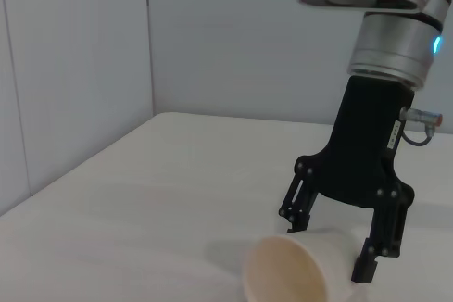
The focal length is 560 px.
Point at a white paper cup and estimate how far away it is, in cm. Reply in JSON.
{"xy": [297, 285], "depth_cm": 41.3}
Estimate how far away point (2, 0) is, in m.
0.59
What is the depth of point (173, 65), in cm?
95.9
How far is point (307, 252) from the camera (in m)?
0.40
